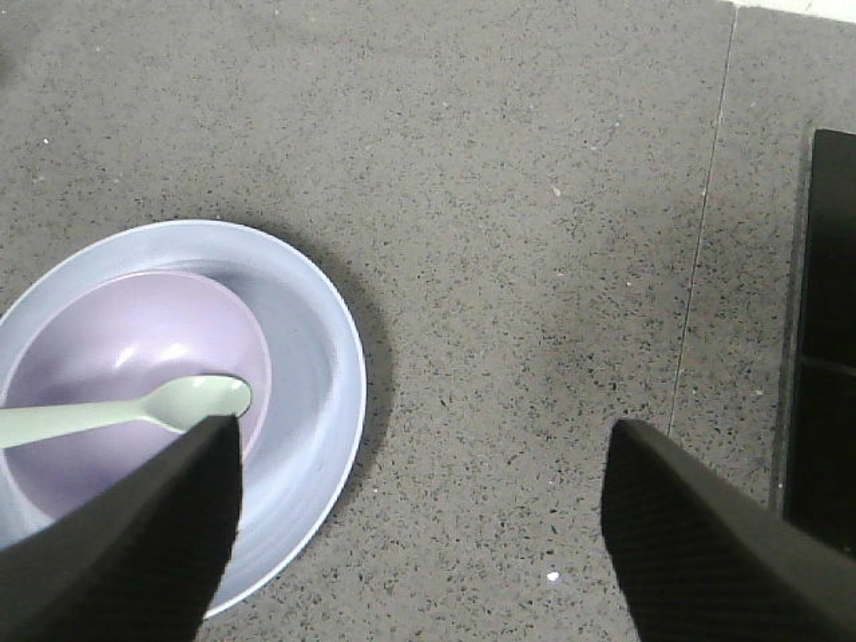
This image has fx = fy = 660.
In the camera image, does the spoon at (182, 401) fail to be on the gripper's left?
No
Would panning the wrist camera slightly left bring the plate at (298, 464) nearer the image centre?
Yes
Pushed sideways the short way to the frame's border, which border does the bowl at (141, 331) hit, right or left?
Left
